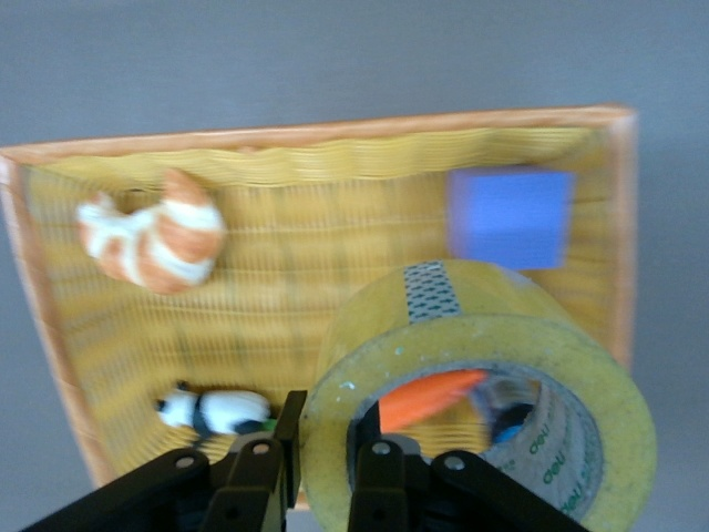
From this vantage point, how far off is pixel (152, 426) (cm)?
Somewhere near 36.5cm.
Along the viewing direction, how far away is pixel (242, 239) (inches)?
It's about 13.3in away.
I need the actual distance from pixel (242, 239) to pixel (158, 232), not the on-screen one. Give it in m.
About 0.064m, straight-line.
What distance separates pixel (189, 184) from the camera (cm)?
Roughly 29.3cm from the viewpoint.
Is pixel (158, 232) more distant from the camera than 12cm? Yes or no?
yes
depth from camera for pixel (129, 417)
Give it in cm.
Roughly 35.0cm.
